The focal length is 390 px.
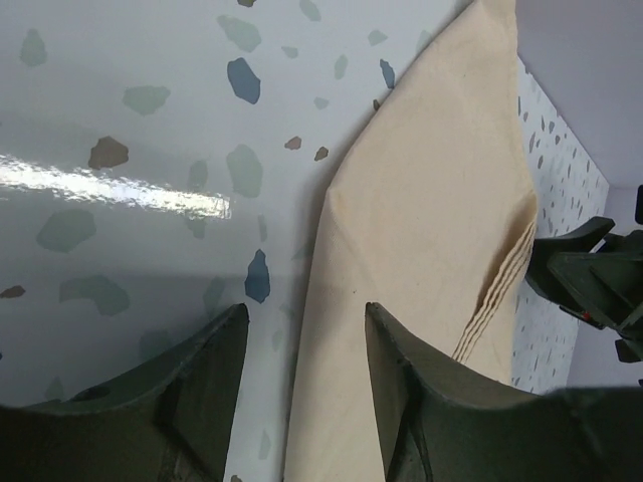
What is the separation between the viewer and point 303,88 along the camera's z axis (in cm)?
15.6

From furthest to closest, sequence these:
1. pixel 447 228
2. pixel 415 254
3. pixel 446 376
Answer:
pixel 447 228
pixel 415 254
pixel 446 376

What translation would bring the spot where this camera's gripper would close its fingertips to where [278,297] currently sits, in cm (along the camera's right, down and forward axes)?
(-1.3, -0.2, 1.6)

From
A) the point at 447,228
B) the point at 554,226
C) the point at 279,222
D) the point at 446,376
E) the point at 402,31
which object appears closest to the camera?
the point at 446,376

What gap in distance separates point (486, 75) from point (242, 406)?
246mm

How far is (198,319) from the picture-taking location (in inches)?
5.45

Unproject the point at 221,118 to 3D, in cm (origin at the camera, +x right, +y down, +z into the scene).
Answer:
(-3.6, -4.2, 13.2)

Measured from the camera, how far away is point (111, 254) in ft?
0.373

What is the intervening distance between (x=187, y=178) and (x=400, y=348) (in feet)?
0.278

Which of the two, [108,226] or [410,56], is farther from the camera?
[410,56]

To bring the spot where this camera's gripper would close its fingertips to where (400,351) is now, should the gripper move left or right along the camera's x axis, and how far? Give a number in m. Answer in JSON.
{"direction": "right", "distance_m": 0.026}

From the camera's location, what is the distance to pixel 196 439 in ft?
0.285

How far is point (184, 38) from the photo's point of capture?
119 mm

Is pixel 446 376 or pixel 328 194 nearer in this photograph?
pixel 446 376

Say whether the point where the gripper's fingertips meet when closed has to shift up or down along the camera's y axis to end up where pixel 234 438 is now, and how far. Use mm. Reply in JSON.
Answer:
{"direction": "down", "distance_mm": 55}

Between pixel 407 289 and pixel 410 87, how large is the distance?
0.113 metres

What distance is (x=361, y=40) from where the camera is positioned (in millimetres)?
175

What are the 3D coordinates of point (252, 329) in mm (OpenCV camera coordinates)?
(-30, 34, 157)

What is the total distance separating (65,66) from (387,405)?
0.395 feet

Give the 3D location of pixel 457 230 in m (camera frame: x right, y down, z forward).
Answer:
(0.089, -0.010, 0.269)

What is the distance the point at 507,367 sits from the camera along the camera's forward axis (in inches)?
15.34

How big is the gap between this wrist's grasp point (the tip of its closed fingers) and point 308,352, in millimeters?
40

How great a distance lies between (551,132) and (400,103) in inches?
11.30

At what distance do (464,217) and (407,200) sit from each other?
3.00 inches

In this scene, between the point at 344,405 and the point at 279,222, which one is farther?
the point at 344,405

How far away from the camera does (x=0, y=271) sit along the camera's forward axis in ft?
0.314

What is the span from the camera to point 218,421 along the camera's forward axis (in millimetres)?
105
